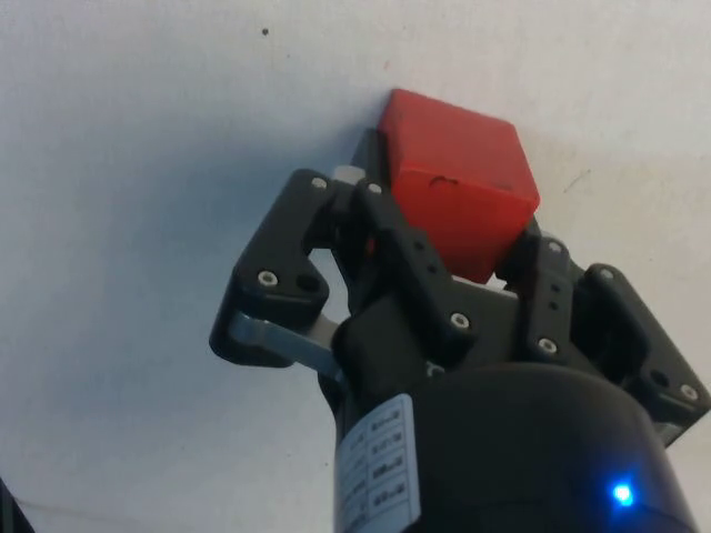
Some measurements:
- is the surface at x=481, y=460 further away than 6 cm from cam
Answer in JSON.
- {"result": true}
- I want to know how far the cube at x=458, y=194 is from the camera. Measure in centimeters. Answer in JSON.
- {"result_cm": 20.9}
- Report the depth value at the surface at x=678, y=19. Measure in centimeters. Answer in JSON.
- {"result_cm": 23.5}
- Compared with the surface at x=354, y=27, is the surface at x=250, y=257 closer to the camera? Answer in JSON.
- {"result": true}
